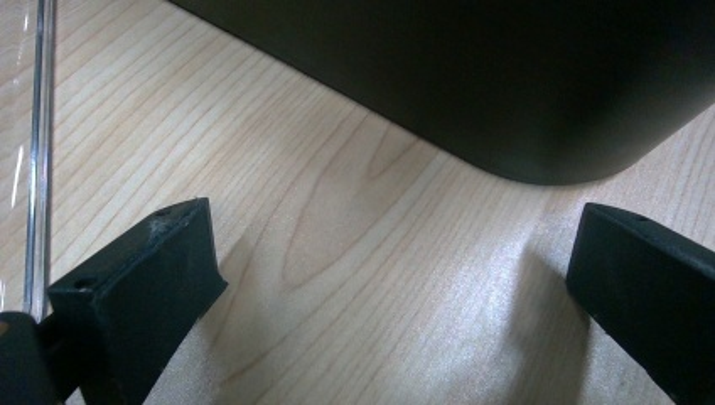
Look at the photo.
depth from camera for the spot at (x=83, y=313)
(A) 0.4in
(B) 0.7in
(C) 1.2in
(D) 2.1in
(D)
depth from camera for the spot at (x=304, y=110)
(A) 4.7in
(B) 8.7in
(A)
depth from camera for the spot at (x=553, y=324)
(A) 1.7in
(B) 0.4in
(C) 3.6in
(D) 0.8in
(C)
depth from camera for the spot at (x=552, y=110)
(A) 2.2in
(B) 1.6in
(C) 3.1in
(C)
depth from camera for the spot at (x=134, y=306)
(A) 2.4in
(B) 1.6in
(A)
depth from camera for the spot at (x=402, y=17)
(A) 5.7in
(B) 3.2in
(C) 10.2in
(B)
